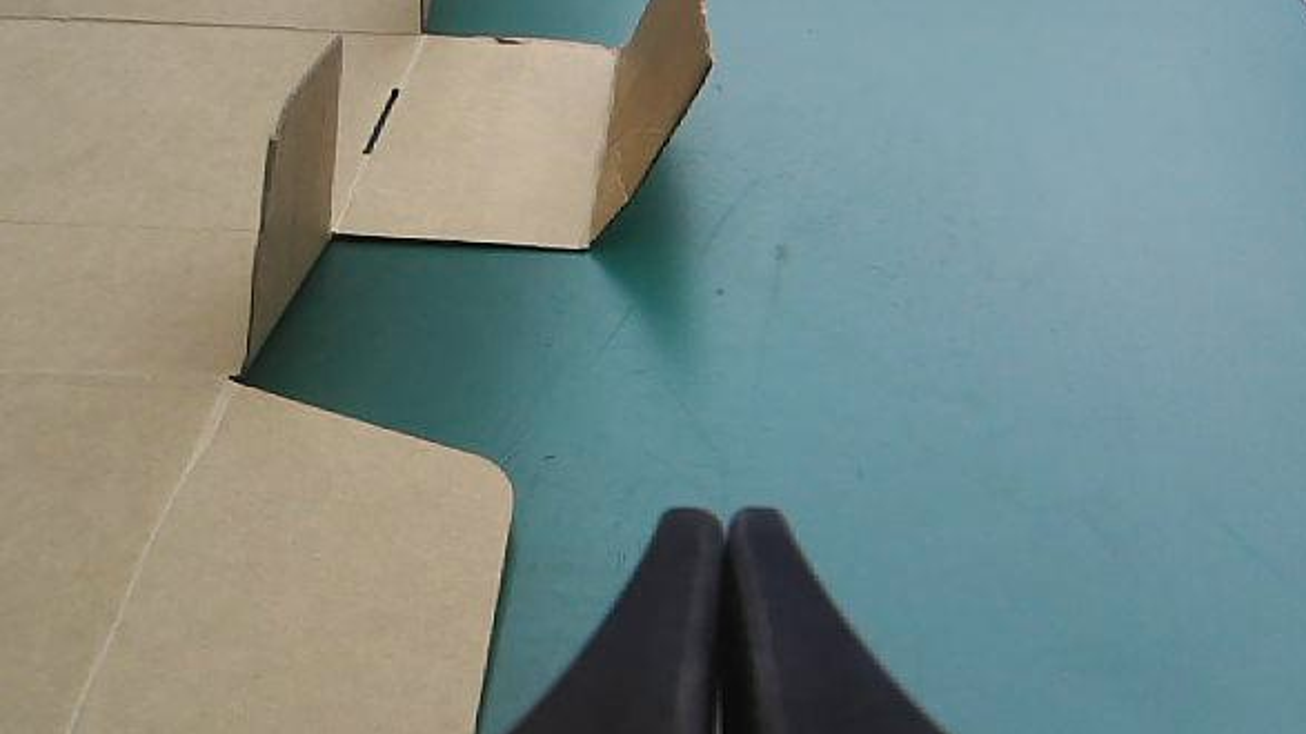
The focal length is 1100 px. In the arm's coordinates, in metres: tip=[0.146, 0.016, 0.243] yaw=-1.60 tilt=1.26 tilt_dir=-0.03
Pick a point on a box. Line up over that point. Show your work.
Box: at (225, 661)
Going straight down, the gripper lands: below the image
Error right in the image ~ -0.126 m
Error up in the image ~ 0.092 m
Image right, in the arm's axes = (cos(yaw), sin(yaw)) = (cos(-1.60), sin(-1.60)) = (-0.029, -1.000)
Image up, in the arm's axes = (-sin(yaw), cos(yaw)) = (1.000, -0.029)
Move = error right * image right + error up * image up = -0.126 * (-0.029, -1.000) + 0.092 * (1.000, -0.029) = (0.096, 0.123) m
Goal = tip + move = (0.146, 0.016) + (0.096, 0.123) = (0.242, 0.139) m
Length of the move = sqrt(0.096**2 + 0.123**2) = 0.156 m
Lined up already (within 0.02 m)? 0.156 >= 0.02, so no
